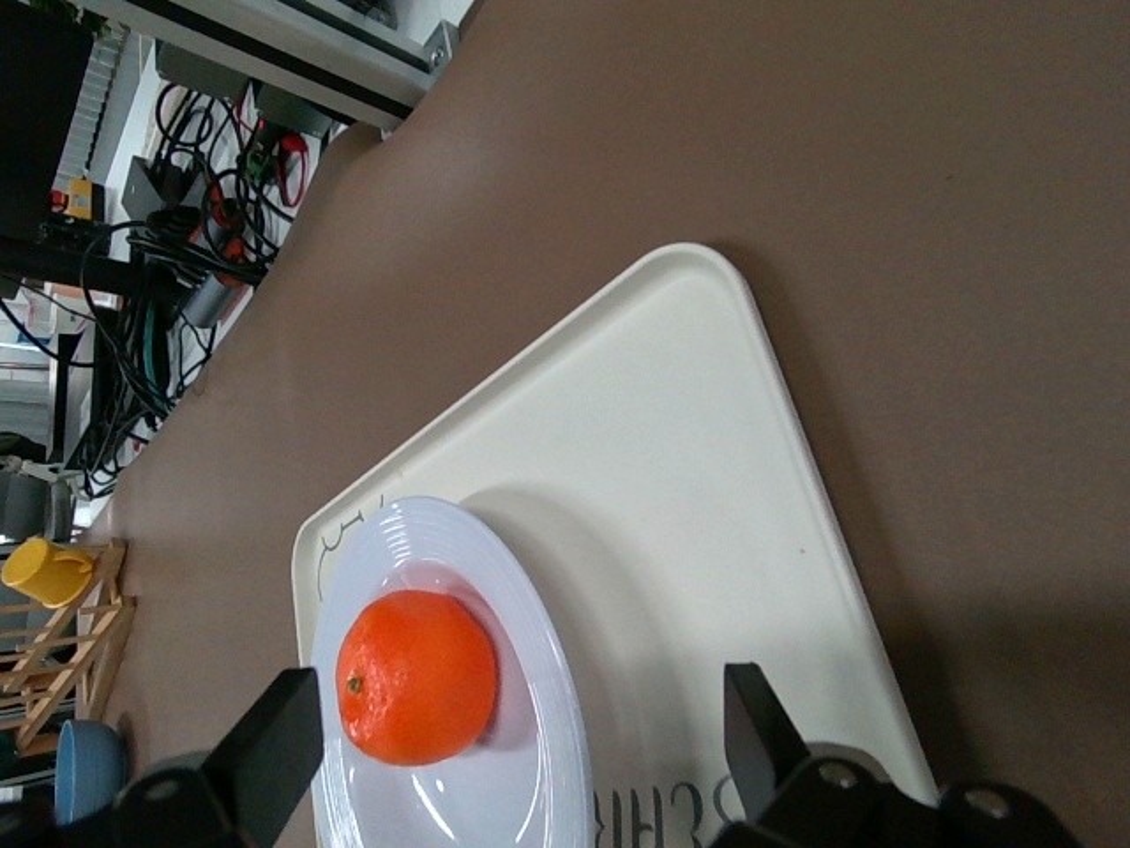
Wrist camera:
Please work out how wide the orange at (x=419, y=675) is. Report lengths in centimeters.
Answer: 6.9
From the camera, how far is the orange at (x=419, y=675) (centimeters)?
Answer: 27.9
